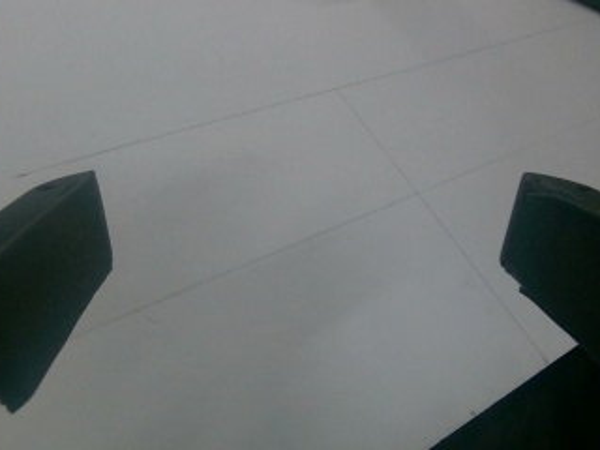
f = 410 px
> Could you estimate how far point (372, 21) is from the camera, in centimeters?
It's roughly 32.4 centimeters from the lens.
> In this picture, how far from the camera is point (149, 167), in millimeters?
Estimated at 217 millimeters.
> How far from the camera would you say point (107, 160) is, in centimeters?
I'd estimate 21.4 centimeters.
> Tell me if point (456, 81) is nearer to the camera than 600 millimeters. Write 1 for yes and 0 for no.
1
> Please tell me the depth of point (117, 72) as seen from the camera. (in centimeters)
Estimated at 24.9 centimeters.
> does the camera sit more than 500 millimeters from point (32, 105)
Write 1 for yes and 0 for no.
0
